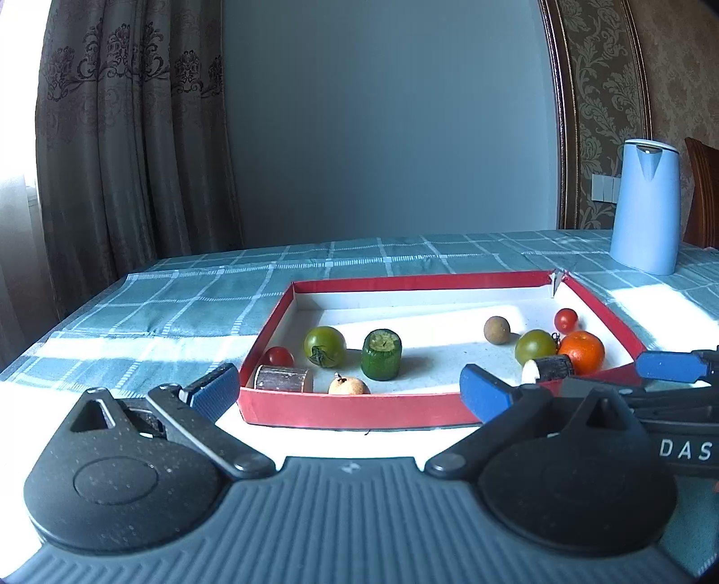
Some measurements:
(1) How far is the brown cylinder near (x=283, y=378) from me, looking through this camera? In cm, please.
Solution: 20.9 centimeters from the camera.
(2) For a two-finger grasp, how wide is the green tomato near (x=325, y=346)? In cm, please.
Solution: 3.4 centimeters
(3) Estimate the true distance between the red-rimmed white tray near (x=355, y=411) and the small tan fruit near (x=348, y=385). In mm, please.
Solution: The distance is about 21 millimeters.
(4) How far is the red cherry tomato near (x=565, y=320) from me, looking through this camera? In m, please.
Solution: 0.272 meters, roughly.
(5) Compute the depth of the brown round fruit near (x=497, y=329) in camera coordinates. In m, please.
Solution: Approximately 0.275 meters.
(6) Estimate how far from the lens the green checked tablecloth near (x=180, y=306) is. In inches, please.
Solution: The depth is 16.0 inches.
